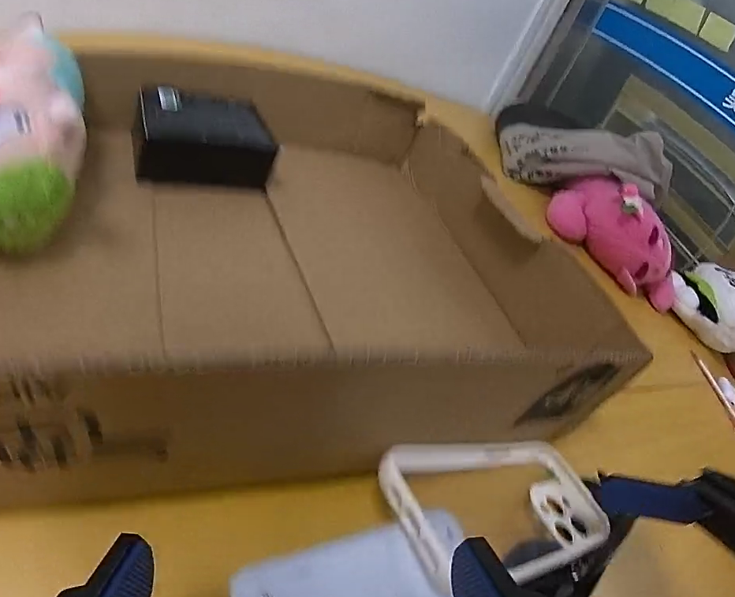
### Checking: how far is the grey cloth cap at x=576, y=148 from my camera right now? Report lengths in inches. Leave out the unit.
26.8

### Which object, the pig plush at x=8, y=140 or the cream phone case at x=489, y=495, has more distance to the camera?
cream phone case

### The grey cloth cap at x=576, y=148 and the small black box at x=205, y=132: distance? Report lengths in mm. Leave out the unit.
577

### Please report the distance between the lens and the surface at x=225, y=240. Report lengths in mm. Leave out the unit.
302

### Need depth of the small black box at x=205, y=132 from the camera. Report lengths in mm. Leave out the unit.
318

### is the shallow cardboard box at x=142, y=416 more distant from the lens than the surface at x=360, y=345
no

